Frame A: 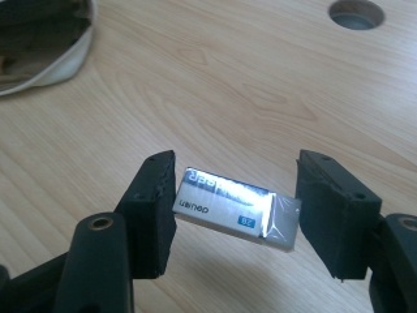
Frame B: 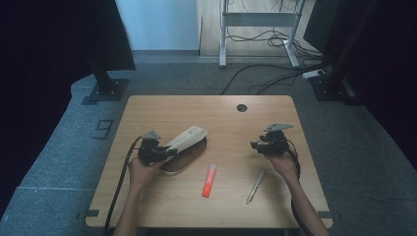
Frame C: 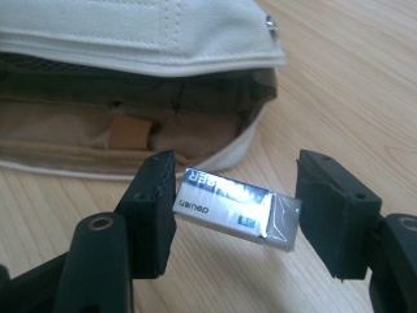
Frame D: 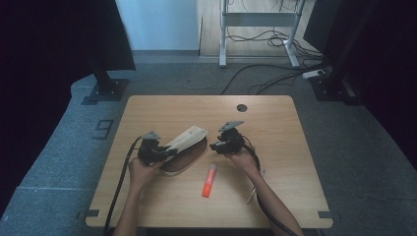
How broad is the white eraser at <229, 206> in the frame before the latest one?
1.5 cm.
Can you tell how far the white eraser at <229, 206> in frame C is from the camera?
8.1 cm.
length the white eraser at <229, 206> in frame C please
3.6 cm.
